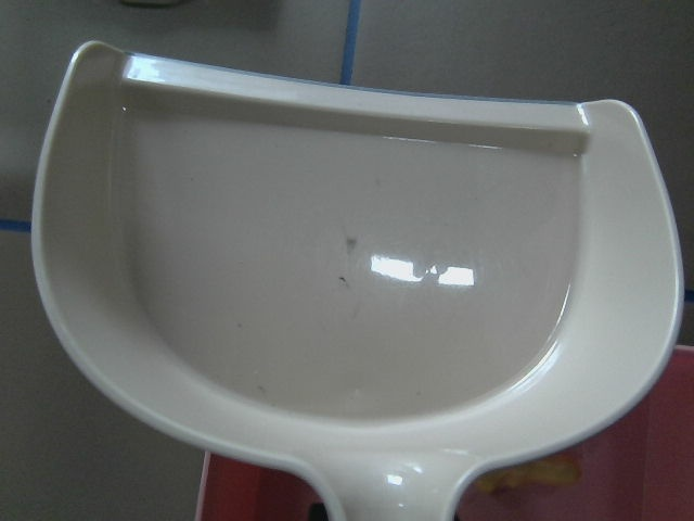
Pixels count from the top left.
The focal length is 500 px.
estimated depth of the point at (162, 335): 208 mm.
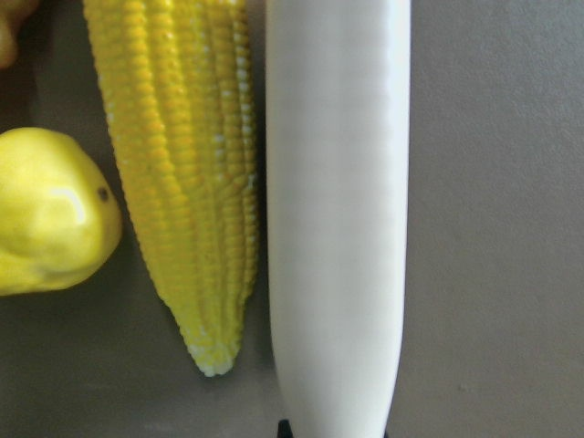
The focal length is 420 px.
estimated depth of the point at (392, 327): 114 mm.
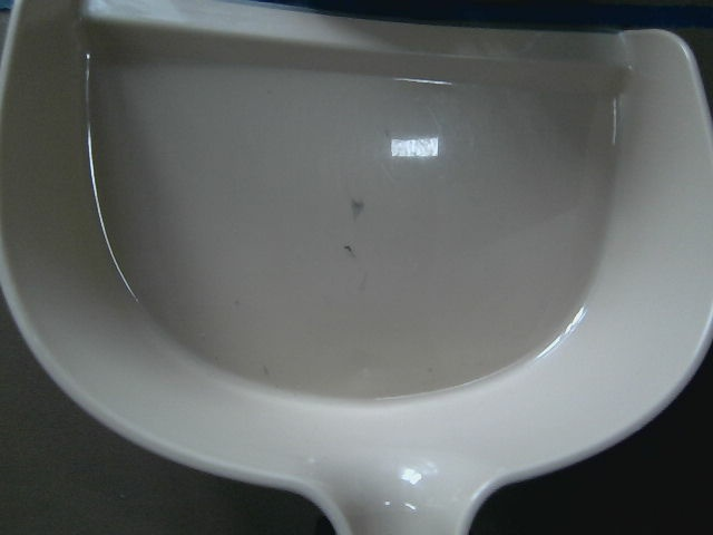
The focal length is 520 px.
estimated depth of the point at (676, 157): 203 mm.
